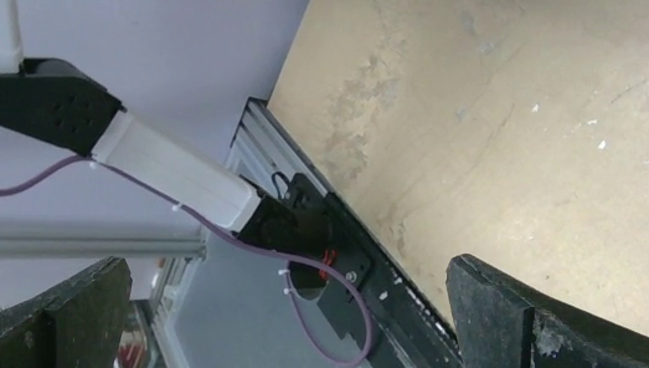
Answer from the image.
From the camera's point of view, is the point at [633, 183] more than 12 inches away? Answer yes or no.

Yes.

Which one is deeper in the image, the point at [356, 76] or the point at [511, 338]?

point at [356, 76]

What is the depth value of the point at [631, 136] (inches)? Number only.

17.4

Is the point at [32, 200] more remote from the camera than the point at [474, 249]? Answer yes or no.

Yes.

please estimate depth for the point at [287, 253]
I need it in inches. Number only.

25.9

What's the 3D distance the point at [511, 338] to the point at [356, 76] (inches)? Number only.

24.5

